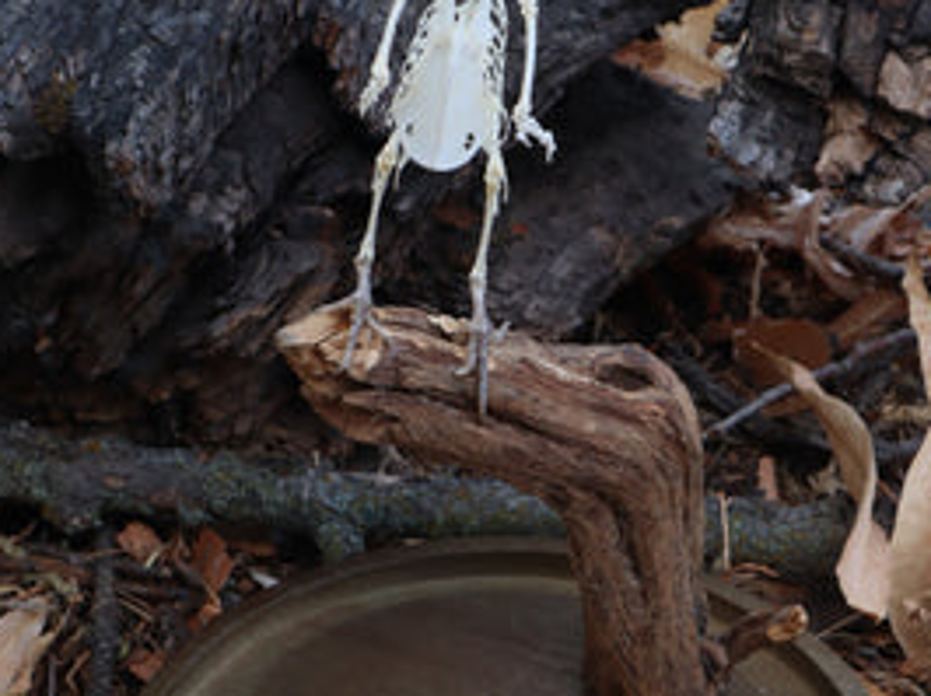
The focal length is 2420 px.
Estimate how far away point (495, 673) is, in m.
0.426
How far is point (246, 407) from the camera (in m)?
0.484
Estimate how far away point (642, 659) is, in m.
0.400
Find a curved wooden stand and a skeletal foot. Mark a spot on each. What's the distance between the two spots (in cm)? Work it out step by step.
Curved wooden stand: pixel (568, 463), depth ≈ 38.5 cm
Skeletal foot: pixel (481, 354), depth ≈ 37.4 cm
Offset in the image plane ≈ 2.2 cm
Depth offset = 38.5 − 37.4 = 1.1 cm
Distance = √(offset in the image plane² + depth offset²) = √(2.2² + 1.1²) = 2.5 cm
